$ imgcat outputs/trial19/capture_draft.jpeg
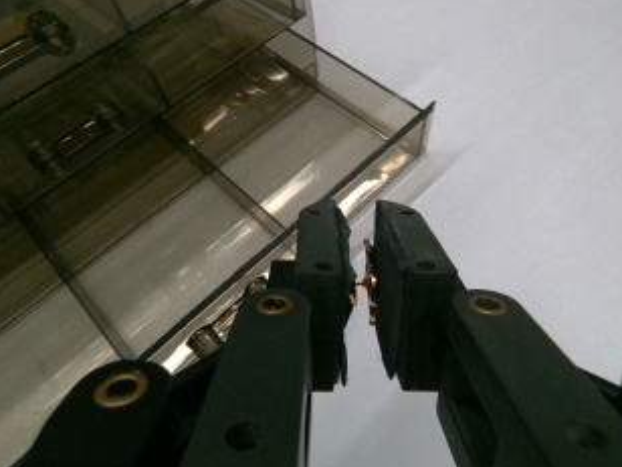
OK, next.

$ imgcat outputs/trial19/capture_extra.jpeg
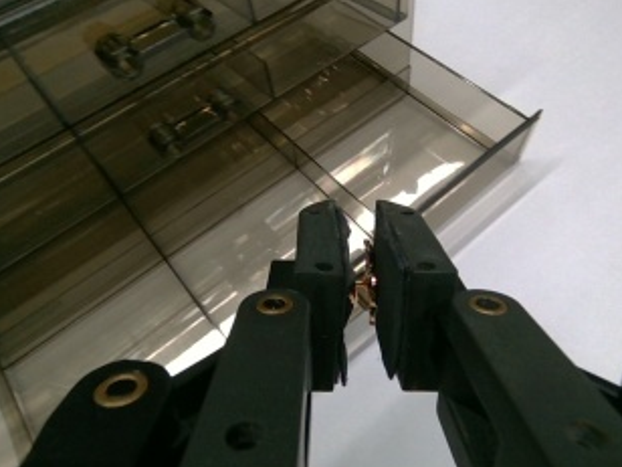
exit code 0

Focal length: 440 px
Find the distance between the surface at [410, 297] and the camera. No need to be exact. approximately 0.08 meters
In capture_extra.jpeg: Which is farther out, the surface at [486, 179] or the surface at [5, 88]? the surface at [486, 179]
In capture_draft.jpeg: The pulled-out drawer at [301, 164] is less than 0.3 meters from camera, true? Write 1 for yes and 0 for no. 1
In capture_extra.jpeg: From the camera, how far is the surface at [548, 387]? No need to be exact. approximately 0.05 meters
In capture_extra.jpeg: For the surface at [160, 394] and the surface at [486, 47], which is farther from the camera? the surface at [486, 47]
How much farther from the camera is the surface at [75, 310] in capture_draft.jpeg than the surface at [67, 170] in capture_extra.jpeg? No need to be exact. 0.03 meters
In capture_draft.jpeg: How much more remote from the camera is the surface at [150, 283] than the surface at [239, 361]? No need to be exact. approximately 0.12 meters
